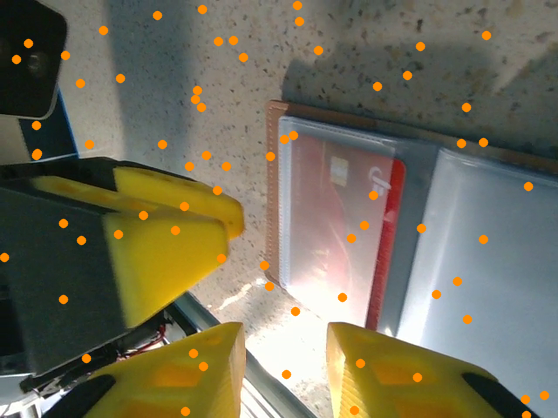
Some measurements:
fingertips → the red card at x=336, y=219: 6.3cm.
